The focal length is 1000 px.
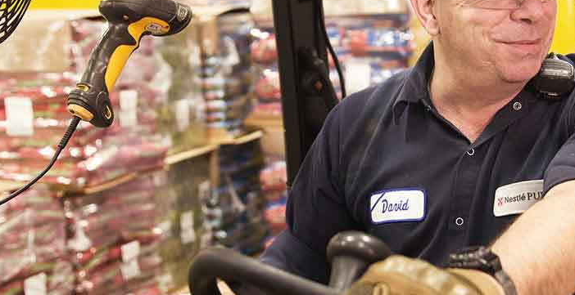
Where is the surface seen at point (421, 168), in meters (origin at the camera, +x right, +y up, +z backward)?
(0.31, -0.05, -2.29)

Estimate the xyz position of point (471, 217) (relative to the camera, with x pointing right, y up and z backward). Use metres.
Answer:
(0.40, -0.16, -2.17)

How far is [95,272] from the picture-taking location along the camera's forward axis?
523 cm

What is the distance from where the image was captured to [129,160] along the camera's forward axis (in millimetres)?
5217

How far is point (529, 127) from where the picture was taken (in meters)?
2.24

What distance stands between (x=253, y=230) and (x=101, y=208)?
1.46 metres

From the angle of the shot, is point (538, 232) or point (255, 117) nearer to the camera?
point (538, 232)

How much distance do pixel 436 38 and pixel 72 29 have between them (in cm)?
273

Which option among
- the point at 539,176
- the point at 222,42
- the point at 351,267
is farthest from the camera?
the point at 222,42

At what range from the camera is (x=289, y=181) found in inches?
107

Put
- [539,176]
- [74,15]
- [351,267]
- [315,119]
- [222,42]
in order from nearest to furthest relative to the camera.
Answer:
[351,267]
[539,176]
[315,119]
[74,15]
[222,42]

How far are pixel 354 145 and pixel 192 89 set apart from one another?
3424mm

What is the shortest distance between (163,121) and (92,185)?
0.70 meters

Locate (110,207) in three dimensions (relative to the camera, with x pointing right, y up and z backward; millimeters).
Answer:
(-904, -311, -5297)

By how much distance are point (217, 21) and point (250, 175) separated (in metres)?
1.12

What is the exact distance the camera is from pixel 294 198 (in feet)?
8.15

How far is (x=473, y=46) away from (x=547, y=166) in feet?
1.20

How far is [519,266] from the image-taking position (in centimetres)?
144

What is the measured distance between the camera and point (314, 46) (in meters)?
2.73

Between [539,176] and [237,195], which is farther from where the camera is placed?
[237,195]

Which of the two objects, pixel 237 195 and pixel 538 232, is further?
pixel 237 195

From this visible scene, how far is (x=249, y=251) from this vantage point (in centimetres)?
652

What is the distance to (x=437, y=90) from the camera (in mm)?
2431
